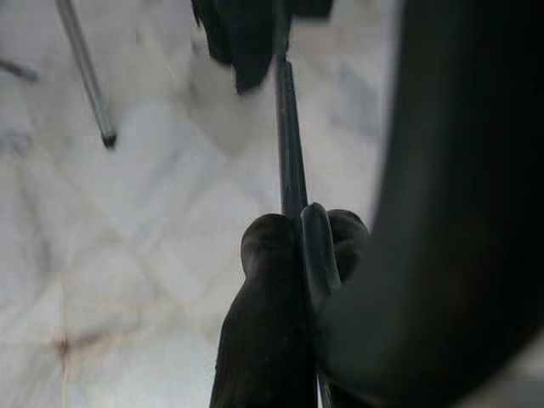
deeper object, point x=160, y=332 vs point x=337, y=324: Point x=160, y=332
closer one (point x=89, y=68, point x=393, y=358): Point x=393, y=358
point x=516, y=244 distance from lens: 8 cm
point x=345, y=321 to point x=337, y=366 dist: 1 cm
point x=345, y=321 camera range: 7 cm
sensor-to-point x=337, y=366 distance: 6 cm
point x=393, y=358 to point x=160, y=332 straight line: 61 cm
